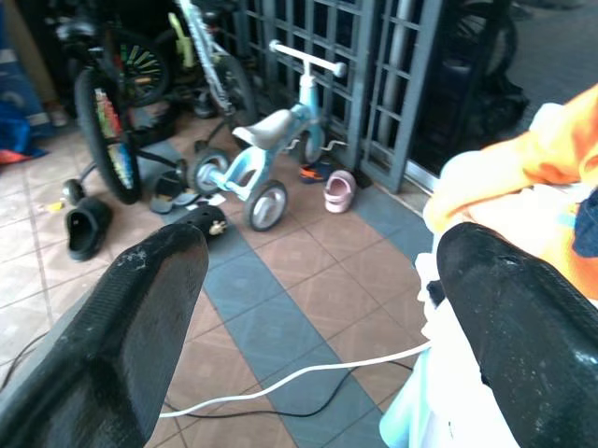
Looking at the spot at pixel (339, 312) and the spot at pixel (317, 231), the camera sits closer to the spot at pixel (339, 312).
The z-distance from the camera to the spot at pixel (86, 46) is 45.9 inches.
The camera depth at the spot at pixel (524, 396) is 2.7 inches.
The estimated depth of the spot at pixel (274, 44) from the camera is 50.2 inches.
Taking depth into account, the spot at pixel (520, 189) and the spot at pixel (524, 396) are 11.1 inches apart.
